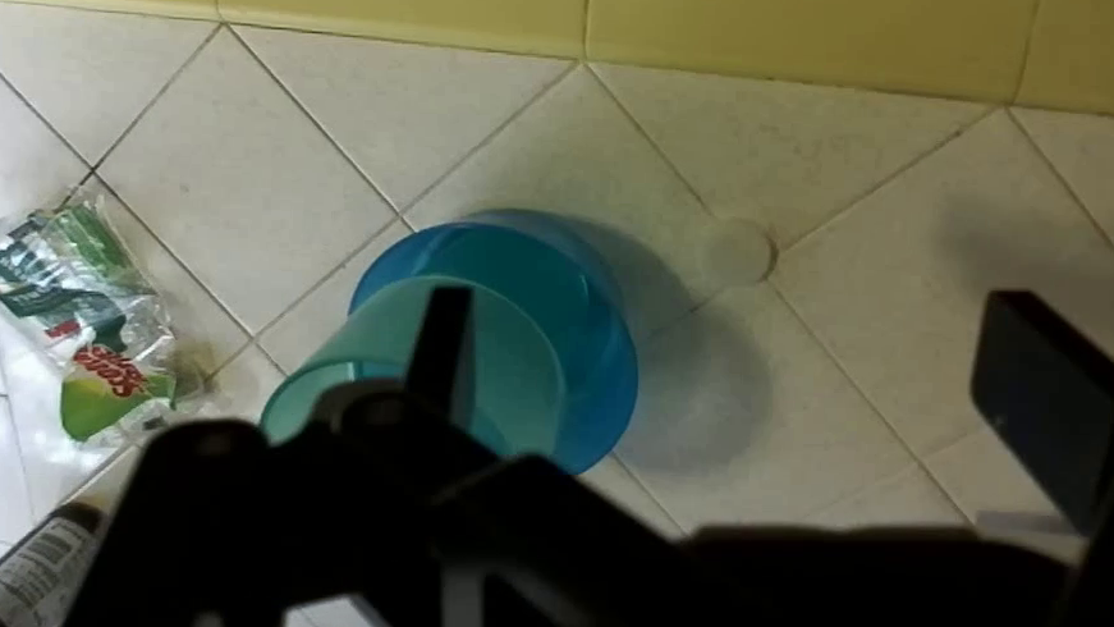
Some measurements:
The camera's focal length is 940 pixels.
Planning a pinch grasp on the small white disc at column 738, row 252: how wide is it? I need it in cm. 2.9
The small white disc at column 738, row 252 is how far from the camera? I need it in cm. 37.7
